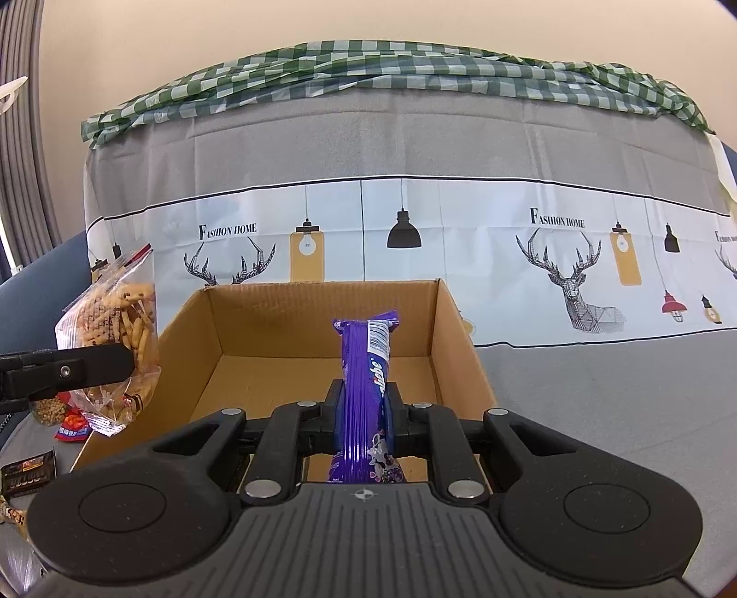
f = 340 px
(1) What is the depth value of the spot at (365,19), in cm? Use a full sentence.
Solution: The spot at (365,19) has a depth from the camera of 58.9 centimetres.
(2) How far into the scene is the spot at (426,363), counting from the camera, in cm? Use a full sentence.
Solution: The camera sees the spot at (426,363) at a depth of 40.6 centimetres.
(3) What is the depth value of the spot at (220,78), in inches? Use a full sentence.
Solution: From the lens, the spot at (220,78) is about 19.6 inches away.
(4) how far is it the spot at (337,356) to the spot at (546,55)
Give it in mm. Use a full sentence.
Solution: Measured in 3D, the distance from the spot at (337,356) to the spot at (546,55) is 864 millimetres.
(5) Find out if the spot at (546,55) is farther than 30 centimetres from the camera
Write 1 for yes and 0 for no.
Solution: 1
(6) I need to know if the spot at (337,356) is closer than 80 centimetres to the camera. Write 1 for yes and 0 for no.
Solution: 1
